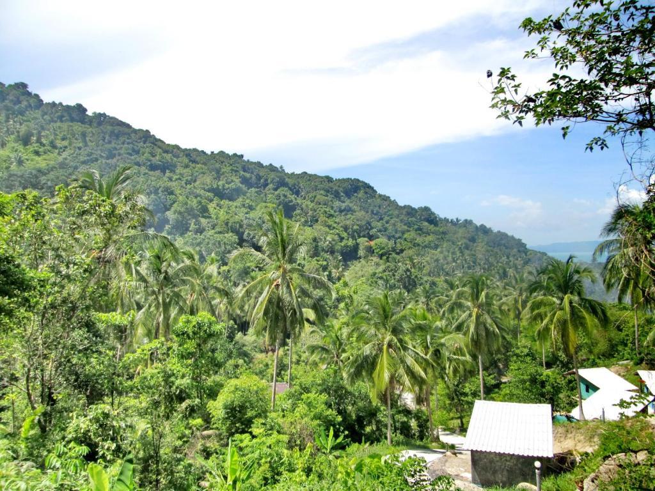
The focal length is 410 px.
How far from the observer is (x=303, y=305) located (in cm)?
1991

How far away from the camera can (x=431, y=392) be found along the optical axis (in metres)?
31.2

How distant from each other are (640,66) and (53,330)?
1253 cm

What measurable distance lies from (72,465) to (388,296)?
14.6 meters

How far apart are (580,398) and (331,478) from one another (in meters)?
16.7

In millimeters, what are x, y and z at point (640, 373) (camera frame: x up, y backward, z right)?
(-6788, -21688, 16572)

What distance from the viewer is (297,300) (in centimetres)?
1802

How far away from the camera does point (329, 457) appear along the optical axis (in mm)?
10984

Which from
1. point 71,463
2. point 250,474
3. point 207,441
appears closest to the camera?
point 71,463

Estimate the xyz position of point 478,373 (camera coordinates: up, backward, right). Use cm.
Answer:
(-1016, -3262, 1199)

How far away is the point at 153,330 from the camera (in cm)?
2253

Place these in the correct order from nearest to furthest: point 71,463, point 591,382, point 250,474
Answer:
point 71,463, point 250,474, point 591,382

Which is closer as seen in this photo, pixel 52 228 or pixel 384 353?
pixel 52 228

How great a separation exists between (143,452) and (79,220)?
627 cm

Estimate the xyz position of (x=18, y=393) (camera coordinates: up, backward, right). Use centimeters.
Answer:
(-370, -1023, -770)

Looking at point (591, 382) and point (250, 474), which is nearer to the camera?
point (250, 474)

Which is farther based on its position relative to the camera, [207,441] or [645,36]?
[207,441]

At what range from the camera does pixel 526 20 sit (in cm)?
509

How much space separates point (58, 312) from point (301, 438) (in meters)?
9.43

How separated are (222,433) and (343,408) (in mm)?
6519

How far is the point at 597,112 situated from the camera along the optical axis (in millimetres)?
4949

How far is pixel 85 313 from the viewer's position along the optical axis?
11.2m

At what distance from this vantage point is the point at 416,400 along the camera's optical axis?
77.9 ft
